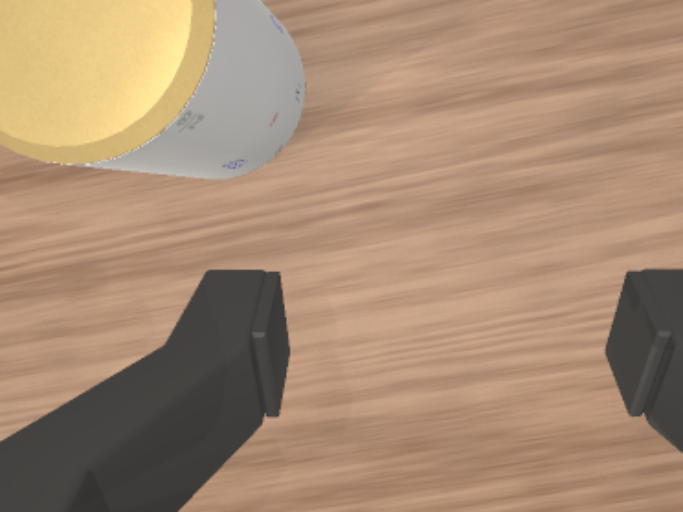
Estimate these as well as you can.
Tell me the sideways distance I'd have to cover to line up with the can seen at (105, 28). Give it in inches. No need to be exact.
Left by 3 in

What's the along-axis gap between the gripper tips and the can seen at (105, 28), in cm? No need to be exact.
About 7 cm

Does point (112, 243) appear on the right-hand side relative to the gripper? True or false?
False

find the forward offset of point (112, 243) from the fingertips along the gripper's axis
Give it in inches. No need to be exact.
About 6 in

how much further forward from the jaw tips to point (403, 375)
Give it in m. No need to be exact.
About 0.10 m

